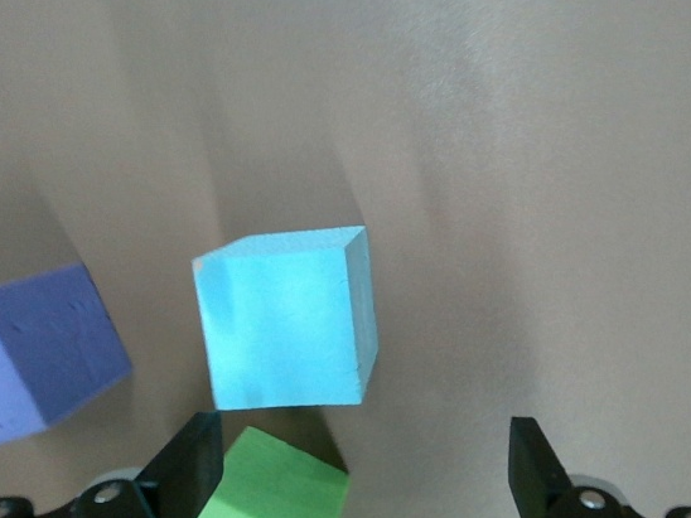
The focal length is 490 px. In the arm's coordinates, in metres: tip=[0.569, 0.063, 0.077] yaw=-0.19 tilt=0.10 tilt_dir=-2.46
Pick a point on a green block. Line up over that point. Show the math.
Green block: at (276, 502)
Where the gripper would land: (387, 353)
Error right in the image: about -0.047 m
Error up in the image: about -0.055 m
Image right, in the arm's axes = (cos(yaw), sin(yaw)) = (cos(-0.19), sin(-0.19)) = (0.982, -0.189)
Image up, in the arm's axes = (-sin(yaw), cos(yaw)) = (0.189, 0.982)
Move = error right * image right + error up * image up = -0.047 * (0.982, -0.189) + (-0.055) * (0.189, 0.982) = (-0.057, -0.045) m
New position = tip + move = (0.569, 0.063) + (-0.057, -0.045) = (0.512, 0.018) m
Length of the move = sqrt((-0.057)^2 + (-0.045)^2) = 0.073 m
Lined up before the move (within 0.02 m)? 0.073 >= 0.02, so no
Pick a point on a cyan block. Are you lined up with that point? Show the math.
Cyan block: at (285, 300)
Where the gripper would land: (387, 353)
Error right in the image: about -0.033 m
Error up in the image: about 0.043 m
Image right, in the arm's axes = (cos(yaw), sin(yaw)) = (cos(-0.19), sin(-0.19)) = (0.982, -0.189)
Image up, in the arm's axes = (-sin(yaw), cos(yaw)) = (0.189, 0.982)
Move = error right * image right + error up * image up = -0.033 * (0.982, -0.189) + 0.043 * (0.189, 0.982) = (-0.024, 0.048) m
New position = tip + move = (0.569, 0.063) + (-0.024, 0.048) = (0.545, 0.111) m
Length of the move = sqrt((-0.024)^2 + 0.048^2) = 0.054 m
Lined up (within 0.02 m)? 0.054 >= 0.02, so no
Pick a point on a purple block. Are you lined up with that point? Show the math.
Purple block: at (58, 354)
Where the gripper would land: (387, 353)
Error right in the image: about -0.145 m
Error up in the image: about 0.012 m
Image right, in the arm's axes = (cos(yaw), sin(yaw)) = (cos(-0.19), sin(-0.19)) = (0.982, -0.189)
Image up, in the arm's axes = (-sin(yaw), cos(yaw)) = (0.189, 0.982)
Move = error right * image right + error up * image up = -0.145 * (0.982, -0.189) + 0.012 * (0.189, 0.982) = (-0.140, 0.039) m
New position = tip + move = (0.569, 0.063) + (-0.140, 0.039) = (0.429, 0.102) m
Length of the move = sqrt((-0.140)^2 + 0.039^2) = 0.145 m
Lined up (within 0.02 m)? 0.145 >= 0.02, so no
